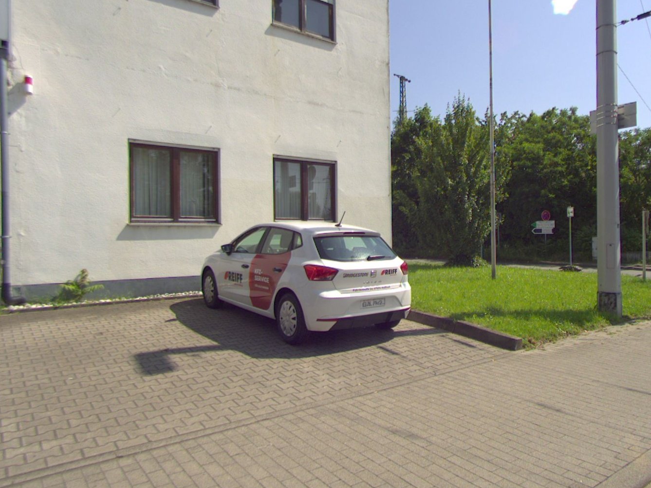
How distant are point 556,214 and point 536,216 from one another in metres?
1.24

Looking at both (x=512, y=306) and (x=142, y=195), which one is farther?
(x=142, y=195)

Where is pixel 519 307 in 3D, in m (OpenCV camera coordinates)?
(3.11, 0.99, 7.50)

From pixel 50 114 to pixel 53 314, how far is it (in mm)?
3195

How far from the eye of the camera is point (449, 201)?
16.1 meters

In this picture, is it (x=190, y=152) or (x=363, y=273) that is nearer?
(x=363, y=273)

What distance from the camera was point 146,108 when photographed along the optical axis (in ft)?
30.1

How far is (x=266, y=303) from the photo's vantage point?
652 cm

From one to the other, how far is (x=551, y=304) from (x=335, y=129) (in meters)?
6.20

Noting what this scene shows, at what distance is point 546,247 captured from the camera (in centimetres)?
2724

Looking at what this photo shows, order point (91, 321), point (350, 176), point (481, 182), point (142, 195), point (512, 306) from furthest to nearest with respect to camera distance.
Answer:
point (481, 182) > point (350, 176) > point (142, 195) > point (512, 306) > point (91, 321)

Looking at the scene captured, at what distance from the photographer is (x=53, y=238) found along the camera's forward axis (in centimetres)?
837

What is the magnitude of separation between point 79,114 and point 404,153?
32.6 meters

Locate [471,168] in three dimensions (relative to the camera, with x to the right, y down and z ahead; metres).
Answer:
(5.32, -2.63, 17.05)

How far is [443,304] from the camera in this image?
7.61 m

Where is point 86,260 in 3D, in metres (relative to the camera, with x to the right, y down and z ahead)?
(-4.01, 0.26, 8.63)

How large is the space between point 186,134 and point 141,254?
2348 mm

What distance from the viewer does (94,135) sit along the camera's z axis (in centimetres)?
870

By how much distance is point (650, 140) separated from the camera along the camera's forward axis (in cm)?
2489

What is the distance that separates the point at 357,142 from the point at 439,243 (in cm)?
639

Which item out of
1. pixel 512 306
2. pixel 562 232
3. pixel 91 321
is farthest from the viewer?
pixel 562 232

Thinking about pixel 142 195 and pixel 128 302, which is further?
pixel 142 195

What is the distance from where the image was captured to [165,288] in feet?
30.7
